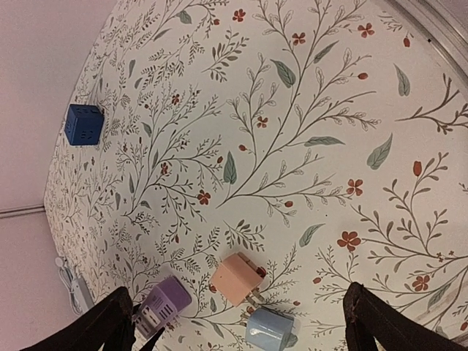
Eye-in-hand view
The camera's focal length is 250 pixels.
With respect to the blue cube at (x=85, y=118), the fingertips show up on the right side of the frame.
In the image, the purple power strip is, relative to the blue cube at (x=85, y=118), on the right.
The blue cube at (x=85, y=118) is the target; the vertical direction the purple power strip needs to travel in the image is up.
